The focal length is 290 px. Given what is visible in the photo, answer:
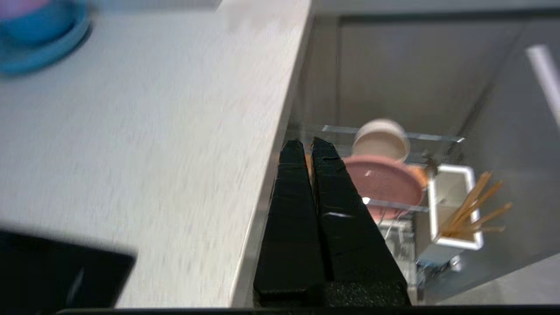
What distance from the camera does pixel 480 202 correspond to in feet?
1.596

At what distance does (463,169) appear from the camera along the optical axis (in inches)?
20.47

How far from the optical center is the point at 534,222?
0.395 m

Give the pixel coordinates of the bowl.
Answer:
(380, 139)

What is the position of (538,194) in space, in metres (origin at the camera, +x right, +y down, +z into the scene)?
(0.360, 0.050, 0.388)

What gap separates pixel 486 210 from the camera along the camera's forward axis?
508 millimetres

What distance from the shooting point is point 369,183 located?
0.598 m

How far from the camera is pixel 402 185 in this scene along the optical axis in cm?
56.8

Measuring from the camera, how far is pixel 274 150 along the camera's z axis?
30.9cm

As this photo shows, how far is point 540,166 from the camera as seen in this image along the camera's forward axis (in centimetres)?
38.5

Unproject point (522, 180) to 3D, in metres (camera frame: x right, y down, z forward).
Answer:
(0.366, 0.033, 0.422)
